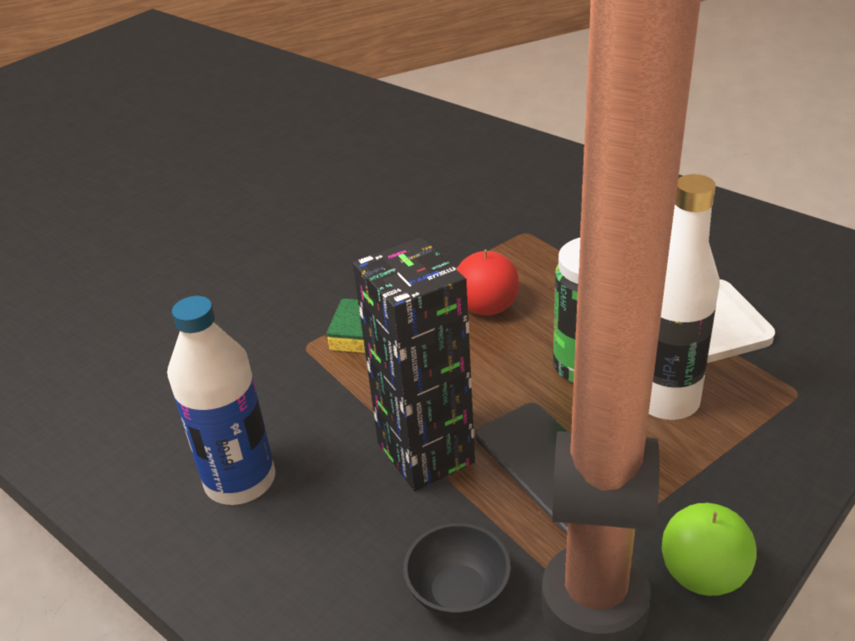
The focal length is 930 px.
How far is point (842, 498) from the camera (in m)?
0.771
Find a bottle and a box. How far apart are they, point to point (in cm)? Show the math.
Bottle: at (219, 406), depth ≈ 73.7 cm
Box: at (417, 360), depth ≈ 72.0 cm
Gap in the image plane ≈ 16.2 cm
Depth gap = 73.7 - 72.0 = 1.7 cm
Distance = sqrt(gap in the image plane^2 + depth gap^2) = sqrt(16.2^2 + 1.7^2) = 16.3 cm
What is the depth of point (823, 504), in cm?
76.7
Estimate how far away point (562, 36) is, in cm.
340.9
